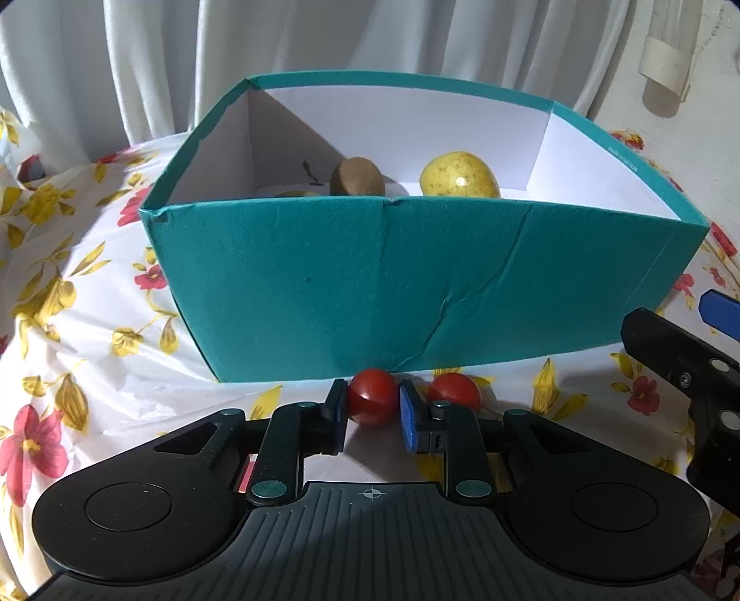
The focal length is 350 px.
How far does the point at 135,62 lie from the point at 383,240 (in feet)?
1.33

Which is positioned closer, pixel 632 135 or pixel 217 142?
pixel 217 142

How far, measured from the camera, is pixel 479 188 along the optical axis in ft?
0.75

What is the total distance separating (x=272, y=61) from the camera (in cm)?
33.9

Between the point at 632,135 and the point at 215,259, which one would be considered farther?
the point at 632,135

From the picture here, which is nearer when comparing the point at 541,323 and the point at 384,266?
the point at 384,266

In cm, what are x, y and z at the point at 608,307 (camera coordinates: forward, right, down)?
(16.0, 13.3, 0.2)

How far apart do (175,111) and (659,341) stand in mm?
504

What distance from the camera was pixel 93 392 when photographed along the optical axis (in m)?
0.15

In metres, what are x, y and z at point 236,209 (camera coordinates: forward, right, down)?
(0.090, -0.038, -0.027)

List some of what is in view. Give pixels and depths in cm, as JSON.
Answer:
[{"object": "teal box", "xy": [416, 287], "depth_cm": 12.4}, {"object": "red tomato", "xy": [371, 401], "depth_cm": 13.6}]

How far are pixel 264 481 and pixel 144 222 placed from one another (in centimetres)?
8.2

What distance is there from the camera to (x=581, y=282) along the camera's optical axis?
0.14 metres

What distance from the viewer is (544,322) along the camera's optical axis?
0.519ft

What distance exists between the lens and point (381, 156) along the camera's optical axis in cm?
29.2

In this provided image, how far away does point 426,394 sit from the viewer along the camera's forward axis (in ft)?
0.54

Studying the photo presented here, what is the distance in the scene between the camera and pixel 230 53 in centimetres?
30.5

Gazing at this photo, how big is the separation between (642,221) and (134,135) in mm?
512
